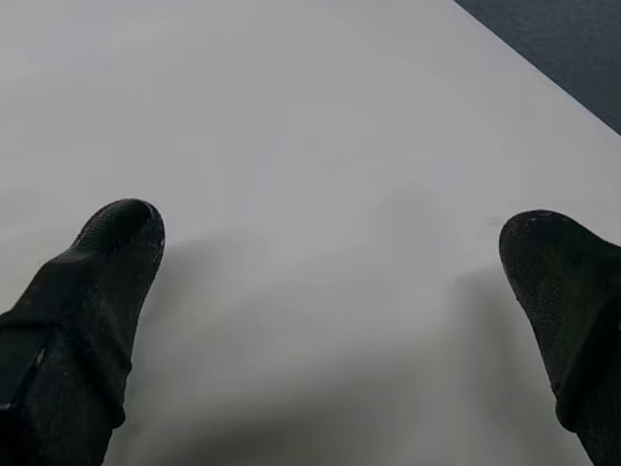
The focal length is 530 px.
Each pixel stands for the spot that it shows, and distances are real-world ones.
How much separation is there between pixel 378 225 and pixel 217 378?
0.196 feet

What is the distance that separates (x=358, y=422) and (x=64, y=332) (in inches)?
2.47

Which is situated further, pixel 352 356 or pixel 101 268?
pixel 352 356

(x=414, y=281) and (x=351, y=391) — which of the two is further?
(x=414, y=281)

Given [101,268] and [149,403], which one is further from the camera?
[149,403]

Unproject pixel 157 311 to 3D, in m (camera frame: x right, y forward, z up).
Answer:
(-0.033, 0.113, -0.017)

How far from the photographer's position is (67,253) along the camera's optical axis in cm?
7.8

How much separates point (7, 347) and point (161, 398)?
0.044 m

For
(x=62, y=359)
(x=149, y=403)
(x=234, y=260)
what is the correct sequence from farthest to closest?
(x=234, y=260)
(x=149, y=403)
(x=62, y=359)

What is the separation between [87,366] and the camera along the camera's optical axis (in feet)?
0.225

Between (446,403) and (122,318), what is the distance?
0.220 ft

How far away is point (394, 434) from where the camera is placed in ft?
0.345

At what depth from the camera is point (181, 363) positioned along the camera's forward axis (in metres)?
0.107

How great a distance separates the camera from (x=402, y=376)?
0.373 feet

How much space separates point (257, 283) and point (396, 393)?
0.039 m

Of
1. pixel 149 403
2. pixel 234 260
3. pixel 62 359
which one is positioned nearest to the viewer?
pixel 62 359

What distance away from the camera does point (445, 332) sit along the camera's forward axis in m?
0.122

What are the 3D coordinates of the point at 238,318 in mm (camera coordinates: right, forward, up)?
(-16, 117, -19)

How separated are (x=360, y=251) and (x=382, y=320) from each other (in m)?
0.020

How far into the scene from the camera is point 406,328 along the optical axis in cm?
12.2

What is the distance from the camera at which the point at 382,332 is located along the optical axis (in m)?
0.121

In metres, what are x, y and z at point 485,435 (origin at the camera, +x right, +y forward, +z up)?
(0.034, 0.106, -0.039)

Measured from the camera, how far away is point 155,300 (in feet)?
0.375
